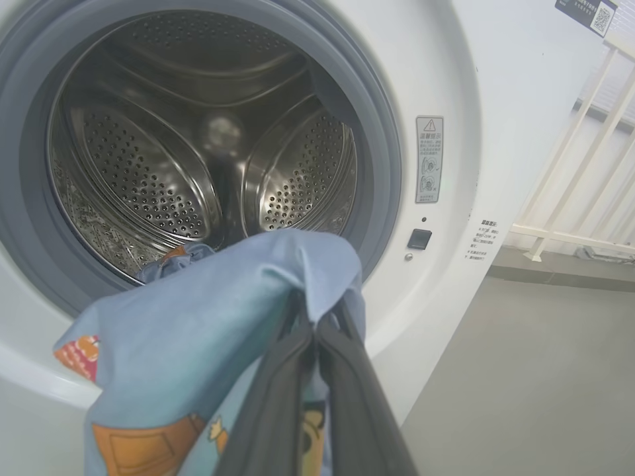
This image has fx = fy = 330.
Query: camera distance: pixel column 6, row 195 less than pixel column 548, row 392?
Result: Yes
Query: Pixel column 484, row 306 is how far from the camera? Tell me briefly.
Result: Around 1.172 m.
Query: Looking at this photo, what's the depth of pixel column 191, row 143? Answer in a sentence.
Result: It's about 0.536 m away.
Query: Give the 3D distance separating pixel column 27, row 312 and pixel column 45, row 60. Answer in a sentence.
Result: The distance is about 0.209 m.
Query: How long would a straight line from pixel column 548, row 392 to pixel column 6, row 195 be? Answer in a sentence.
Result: It's about 1.138 m.
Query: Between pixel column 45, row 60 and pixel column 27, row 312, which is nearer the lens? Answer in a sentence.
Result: I'd say pixel column 45, row 60.
